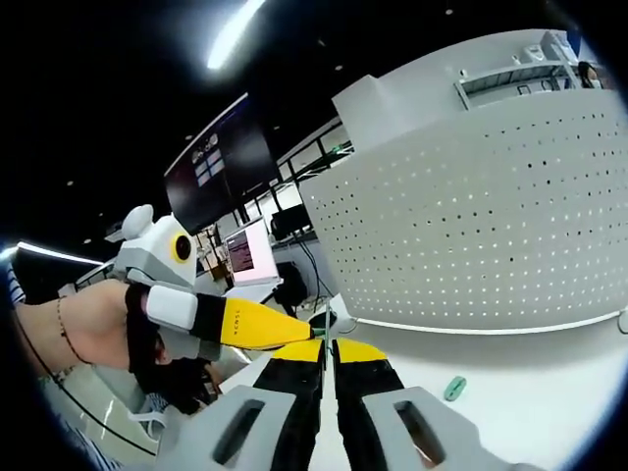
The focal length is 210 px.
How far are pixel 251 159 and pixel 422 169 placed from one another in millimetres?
506

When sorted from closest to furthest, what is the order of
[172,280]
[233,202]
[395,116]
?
[172,280]
[233,202]
[395,116]

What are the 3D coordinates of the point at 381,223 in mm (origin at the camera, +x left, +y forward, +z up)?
(-97, 360, 32)

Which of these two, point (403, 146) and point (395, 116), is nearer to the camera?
point (403, 146)

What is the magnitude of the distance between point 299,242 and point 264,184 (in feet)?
6.736

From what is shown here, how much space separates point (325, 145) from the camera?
12.765ft

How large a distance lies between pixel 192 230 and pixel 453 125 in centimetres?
92.4

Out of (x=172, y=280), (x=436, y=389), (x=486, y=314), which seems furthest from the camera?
(x=486, y=314)

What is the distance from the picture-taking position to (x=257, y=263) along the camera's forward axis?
2.536 feet

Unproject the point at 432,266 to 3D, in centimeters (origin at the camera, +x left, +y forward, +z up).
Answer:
(-18.0, 32.1, -4.3)

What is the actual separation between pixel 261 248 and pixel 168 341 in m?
0.670

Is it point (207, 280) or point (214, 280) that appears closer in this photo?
point (207, 280)

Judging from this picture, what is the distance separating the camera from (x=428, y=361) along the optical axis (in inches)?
11.61

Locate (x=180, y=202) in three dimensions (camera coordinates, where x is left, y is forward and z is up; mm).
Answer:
(646, 738, 171)

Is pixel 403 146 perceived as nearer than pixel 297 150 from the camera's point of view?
Yes

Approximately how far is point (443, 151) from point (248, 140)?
1.825 feet

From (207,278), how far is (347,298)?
4.271 m

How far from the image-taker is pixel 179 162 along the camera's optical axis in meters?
0.688

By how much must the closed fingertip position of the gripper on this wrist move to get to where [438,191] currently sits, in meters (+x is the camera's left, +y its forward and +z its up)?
(-0.153, 0.141, 0.129)

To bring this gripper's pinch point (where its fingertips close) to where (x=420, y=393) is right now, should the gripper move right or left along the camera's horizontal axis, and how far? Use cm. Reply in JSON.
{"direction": "right", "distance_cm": 1.9}

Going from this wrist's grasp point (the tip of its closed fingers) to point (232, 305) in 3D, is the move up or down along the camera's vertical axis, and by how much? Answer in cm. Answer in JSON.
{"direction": "up", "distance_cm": 2.1}

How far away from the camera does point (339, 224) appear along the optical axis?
431 mm

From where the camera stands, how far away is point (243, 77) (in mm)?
1715

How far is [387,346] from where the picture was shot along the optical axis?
15.08 inches

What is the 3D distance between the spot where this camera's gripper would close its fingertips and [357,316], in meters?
0.418

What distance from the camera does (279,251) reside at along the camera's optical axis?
2.940 metres

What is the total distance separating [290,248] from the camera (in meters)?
2.776
